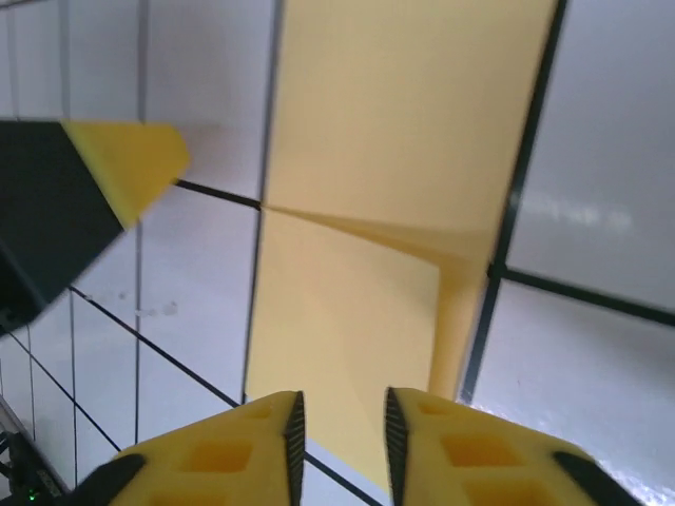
Figure out whether the spot at (355, 31) or the spot at (244, 424) is nearer the camera.
Answer: The spot at (244, 424)
distance from camera to the spot at (107, 163) (inches)?
Answer: 5 inches
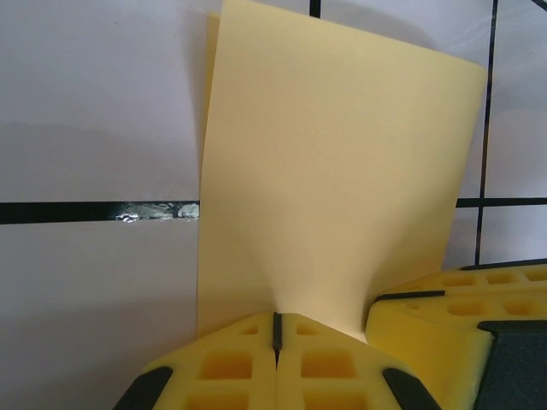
Figure out whether the spot at (44, 266) or the spot at (518, 28) is nearer the camera.
Answer: The spot at (44, 266)
distance from camera to the spot at (365, 231) (inches)?
Answer: 4 inches
